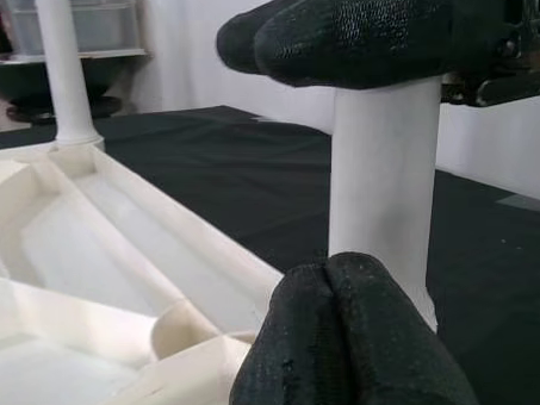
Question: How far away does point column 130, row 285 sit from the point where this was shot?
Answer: About 27.9 cm

